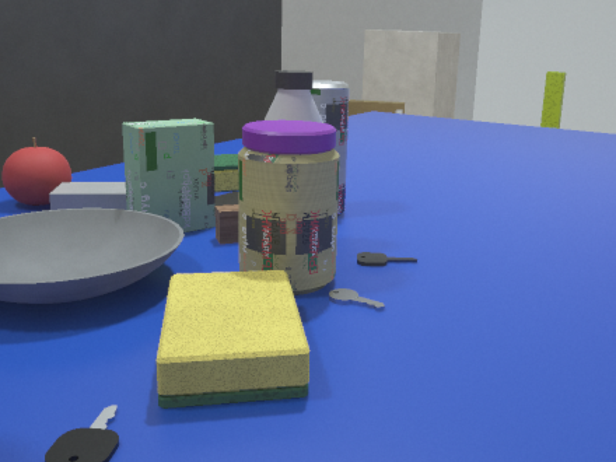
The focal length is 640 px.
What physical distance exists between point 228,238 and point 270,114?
123 millimetres

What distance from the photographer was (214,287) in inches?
15.69

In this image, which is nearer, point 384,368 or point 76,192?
point 384,368

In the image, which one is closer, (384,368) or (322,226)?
(384,368)

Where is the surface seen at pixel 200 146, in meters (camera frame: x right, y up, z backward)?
(-0.096, 0.076, -0.578)

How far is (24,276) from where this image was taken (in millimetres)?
474

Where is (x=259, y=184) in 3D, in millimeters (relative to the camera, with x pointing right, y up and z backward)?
(-32, 32, -431)

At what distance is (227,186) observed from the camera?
29.11 inches

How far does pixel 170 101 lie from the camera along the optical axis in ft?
4.381

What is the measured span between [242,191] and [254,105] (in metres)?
1.184

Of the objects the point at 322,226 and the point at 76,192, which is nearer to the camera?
the point at 322,226

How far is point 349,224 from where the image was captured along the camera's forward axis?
625 millimetres

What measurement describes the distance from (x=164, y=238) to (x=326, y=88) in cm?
21.3

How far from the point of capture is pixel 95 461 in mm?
280

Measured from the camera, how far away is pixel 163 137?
55.4cm

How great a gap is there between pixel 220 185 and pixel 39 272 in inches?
11.13

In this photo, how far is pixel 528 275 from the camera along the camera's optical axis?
0.501m

